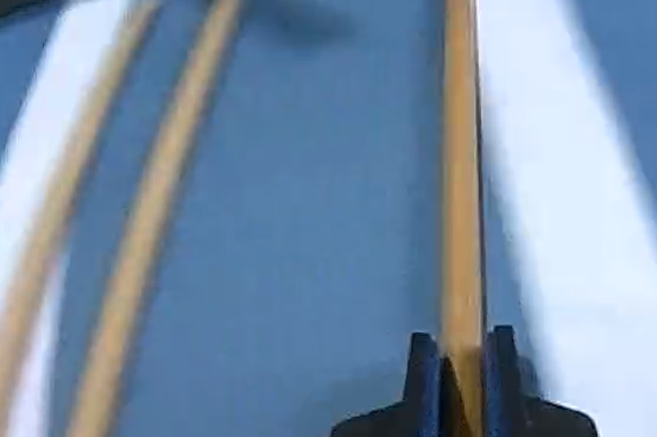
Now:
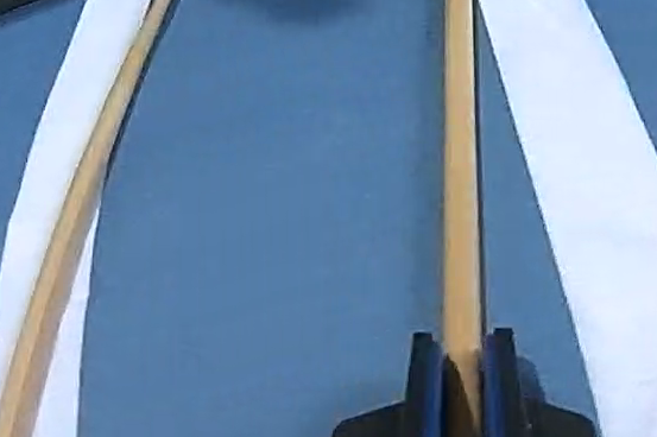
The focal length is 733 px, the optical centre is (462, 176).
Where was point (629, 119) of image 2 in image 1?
[625, 177]
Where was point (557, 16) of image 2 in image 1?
[554, 57]
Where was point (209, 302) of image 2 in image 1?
[177, 360]
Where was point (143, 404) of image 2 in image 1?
out of view
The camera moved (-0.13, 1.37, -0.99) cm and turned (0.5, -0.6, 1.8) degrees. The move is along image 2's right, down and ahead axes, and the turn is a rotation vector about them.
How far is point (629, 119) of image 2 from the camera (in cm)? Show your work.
In image 1: (625, 177)
Lens distortion: small
Without the rotation = (625, 177) rotated by (-0.5, 0.6, -1.8) degrees = (633, 178)
Disparity in y = 178 - 119 = 59 px
Pixels from centre = 178 - 176 = 2 px
Depth = (focal length × move down - pixels from centre × move ahead) / disparity = (733 × 1.37 - 2 × (-0.99)) / 59 = (1004.21 - (-1.98)) / 59 = 1006.19 / 59 = 17.1 cm
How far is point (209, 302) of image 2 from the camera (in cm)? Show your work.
In image 1: (177, 360)
Lens distortion: too large to triangulate
Depth ≈ 14.6 cm
